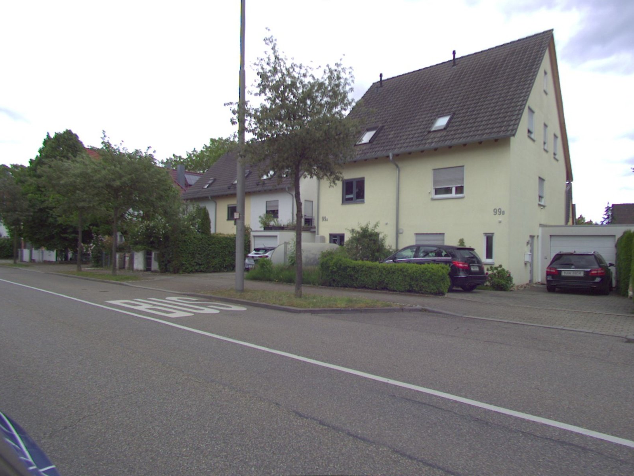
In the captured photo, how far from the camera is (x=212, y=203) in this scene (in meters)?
34.8

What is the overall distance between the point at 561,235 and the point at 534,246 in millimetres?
1330

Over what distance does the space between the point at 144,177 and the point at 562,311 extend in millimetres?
17491

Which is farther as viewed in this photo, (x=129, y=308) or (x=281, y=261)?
(x=281, y=261)

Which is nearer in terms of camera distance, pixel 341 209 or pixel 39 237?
pixel 341 209

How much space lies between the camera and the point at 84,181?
18.7 meters

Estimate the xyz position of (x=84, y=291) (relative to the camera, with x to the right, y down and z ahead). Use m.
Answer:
(-8.78, 1.97, 15.24)

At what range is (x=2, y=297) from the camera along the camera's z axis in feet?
42.9

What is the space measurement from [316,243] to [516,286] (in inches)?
392

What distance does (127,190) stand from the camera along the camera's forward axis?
66.7 feet

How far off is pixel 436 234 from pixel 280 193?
587 inches

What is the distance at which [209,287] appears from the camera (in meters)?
16.0

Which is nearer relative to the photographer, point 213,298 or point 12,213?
point 213,298

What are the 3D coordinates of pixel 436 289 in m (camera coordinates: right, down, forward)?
(3.46, 1.45, 11.40)

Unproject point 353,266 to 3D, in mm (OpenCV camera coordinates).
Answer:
(1256, 949, 13464)

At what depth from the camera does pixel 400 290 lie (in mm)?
12200

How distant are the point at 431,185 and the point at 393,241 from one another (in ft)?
9.89

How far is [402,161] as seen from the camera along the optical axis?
17.9m

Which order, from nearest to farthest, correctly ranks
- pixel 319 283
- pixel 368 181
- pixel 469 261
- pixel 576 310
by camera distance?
1. pixel 576 310
2. pixel 469 261
3. pixel 319 283
4. pixel 368 181

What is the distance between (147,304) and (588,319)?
11.3 m

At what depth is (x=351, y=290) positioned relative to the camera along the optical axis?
13.6m

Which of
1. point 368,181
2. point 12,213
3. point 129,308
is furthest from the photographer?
point 12,213

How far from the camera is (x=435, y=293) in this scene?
11.4m
